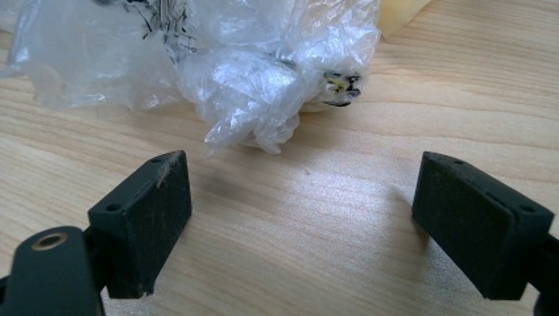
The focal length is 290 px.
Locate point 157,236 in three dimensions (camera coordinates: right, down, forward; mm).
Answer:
(-30, 19, 70)

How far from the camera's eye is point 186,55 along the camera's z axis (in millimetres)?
90

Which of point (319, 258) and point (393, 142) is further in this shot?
point (393, 142)

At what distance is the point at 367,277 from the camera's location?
9.2cm

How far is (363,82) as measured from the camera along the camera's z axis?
97mm

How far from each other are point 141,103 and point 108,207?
5.8 cm

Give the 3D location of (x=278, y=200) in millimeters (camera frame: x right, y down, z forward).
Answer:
(0, 15, 103)

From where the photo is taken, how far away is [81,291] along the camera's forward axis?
46 millimetres

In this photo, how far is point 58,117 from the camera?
11.9 centimetres

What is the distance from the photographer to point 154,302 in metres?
0.09

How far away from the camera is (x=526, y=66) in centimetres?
13.4

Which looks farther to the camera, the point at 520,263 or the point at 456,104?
the point at 456,104

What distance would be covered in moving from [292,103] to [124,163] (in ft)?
0.23

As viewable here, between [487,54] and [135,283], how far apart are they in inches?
6.72

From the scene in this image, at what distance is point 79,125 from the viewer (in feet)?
0.38

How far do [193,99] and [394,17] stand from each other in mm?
104

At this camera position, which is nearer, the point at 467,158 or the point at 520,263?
the point at 520,263
